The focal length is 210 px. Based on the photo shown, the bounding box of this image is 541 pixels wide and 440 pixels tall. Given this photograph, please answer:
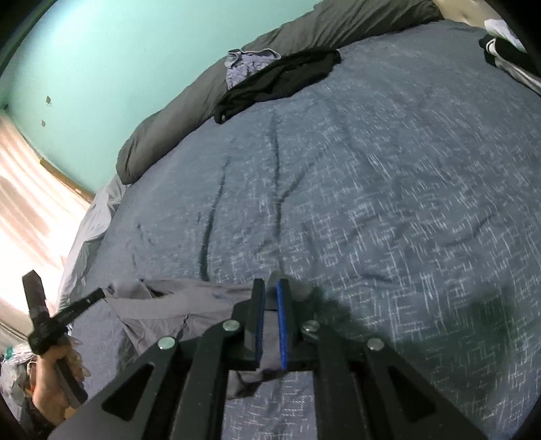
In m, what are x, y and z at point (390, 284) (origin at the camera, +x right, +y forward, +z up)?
(0.087, 0.130, -0.037)

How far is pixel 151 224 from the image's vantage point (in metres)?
0.454

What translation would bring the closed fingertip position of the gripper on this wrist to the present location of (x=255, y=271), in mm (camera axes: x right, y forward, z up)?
(-16, 76, -1)

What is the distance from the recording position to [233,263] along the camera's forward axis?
228 millimetres

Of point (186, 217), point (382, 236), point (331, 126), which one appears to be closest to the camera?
point (382, 236)

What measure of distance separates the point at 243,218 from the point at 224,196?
79 millimetres

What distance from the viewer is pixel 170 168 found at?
0.654m

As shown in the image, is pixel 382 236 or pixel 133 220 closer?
pixel 382 236

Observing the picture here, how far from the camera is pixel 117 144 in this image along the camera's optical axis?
111.9 cm

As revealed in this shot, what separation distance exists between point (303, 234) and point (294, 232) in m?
0.010

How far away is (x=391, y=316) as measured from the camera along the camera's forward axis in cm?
11.8

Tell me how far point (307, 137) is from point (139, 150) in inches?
38.54

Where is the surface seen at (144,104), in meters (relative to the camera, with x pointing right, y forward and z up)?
(-0.771, 0.928, 0.791)

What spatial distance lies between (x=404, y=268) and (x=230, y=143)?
0.435 meters

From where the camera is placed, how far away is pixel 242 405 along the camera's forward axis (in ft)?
0.434

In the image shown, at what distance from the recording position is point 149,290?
250 mm

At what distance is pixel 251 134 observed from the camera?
1.337 ft

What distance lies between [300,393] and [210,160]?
0.466m

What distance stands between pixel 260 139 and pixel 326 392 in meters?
0.387

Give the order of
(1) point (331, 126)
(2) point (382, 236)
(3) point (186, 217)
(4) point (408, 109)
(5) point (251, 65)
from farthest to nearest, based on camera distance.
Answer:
(5) point (251, 65) > (3) point (186, 217) > (1) point (331, 126) > (4) point (408, 109) > (2) point (382, 236)

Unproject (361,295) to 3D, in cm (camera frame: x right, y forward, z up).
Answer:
(6.8, 14.0, -4.6)

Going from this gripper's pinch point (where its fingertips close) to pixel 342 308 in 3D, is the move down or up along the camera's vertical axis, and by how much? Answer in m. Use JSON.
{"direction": "down", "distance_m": 0.020}

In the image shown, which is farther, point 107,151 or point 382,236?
point 107,151

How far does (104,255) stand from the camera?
2.247 ft

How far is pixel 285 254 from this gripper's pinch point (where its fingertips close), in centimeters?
7.0

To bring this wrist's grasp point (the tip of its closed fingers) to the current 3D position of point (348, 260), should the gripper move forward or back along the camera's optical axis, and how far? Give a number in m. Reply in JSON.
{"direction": "forward", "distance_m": 0.031}

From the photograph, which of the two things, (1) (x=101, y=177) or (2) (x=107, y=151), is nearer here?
(2) (x=107, y=151)
